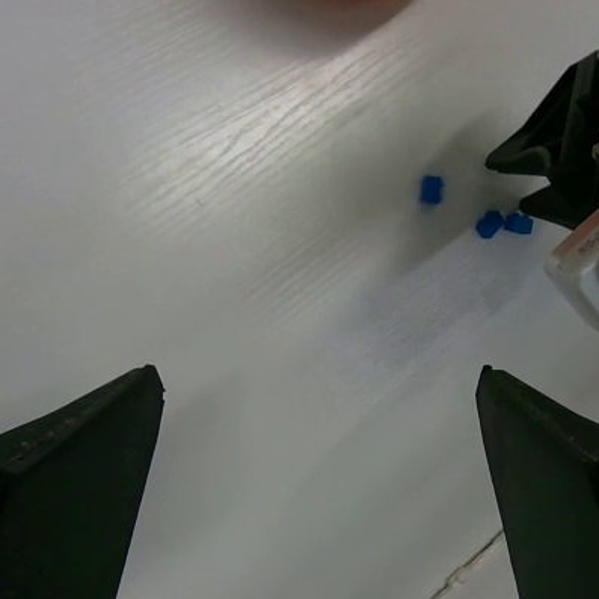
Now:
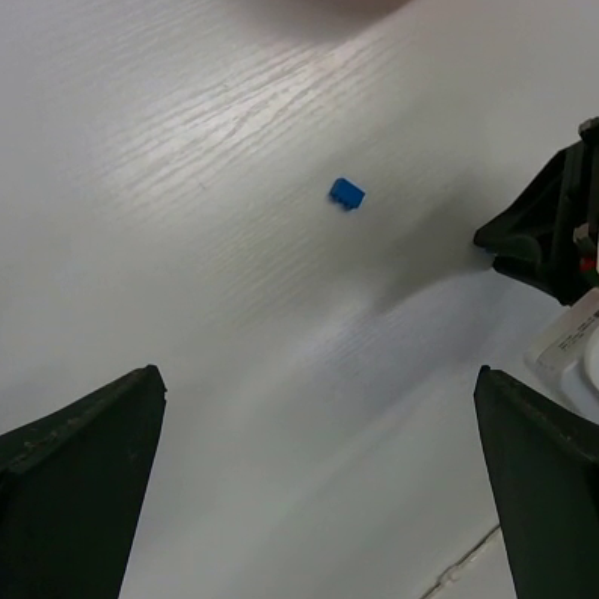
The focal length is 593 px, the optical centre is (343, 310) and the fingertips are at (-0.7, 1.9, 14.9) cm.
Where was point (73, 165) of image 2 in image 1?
[75, 188]
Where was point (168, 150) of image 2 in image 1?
[165, 169]
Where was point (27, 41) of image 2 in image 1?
[30, 73]
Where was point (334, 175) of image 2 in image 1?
[327, 186]
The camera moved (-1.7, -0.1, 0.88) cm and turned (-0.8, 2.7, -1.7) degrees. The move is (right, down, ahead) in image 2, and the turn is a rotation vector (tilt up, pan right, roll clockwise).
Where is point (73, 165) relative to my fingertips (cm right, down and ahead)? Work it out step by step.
In image 1: (75, 188)
Lens distortion: small
Corrected for the turn = (75, 188) rotated by (0.8, -2.7, 1.7) degrees = (44, 168)
Disparity in x = 44 - 73 = -29 px
Pixels from centre = 44 - 343 = -299 px
Depth = (focal length * move right - pixels from centre * move ahead) / disparity = (593 * (-1.7) - (-299) * 0.88) / (-29) = (-1008.1 - (-263.12)) / (-29) = -744.98 / (-29) = 25.7 cm
Right of the camera: about -11.9 cm
Down from the camera: about -6.4 cm
From the fingertips = (right, down, depth) - fingertips = (-11.9, -6.4, 25.7) - (-0.7, 1.9, 14.9) = (-11.2, -8.3, 10.8) cm
Would the fingertips close on that exact spot? no
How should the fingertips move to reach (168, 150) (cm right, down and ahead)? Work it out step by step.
In image 1: (165, 169)
Lens distortion: small
Corrected for the turn = (165, 169) rotated by (0.8, -2.7, 1.7) degrees = (138, 152)
Disparity in x = 138 - 168 = -30 px
Pixels from centre = 138 - 343 = -205 px
Depth = (focal length * move right - pixels from centre * move ahead) / disparity = (593 * (-1.7) - (-205) * 0.88) / (-30) = (-1008.1 - (-180.4)) / (-30) = -827.7 / (-30) = 27.6 cm
Right of the camera = (x - centre x) * depth / focal length = (168 - 343) * 27.6 / 593 = -8.1 cm
Down from the camera = (y - centre y) * depth / focal length = (150 - 310) * 27.6 / 593 = -7.4 cm
From the fingertips = (right, down, depth) - fingertips = (-8.1, -7.4, 27.6) - (-0.7, 1.9, 14.9) = (-7.4, -9.3, 12.7) cm
Would the fingertips close on that exact spot? no
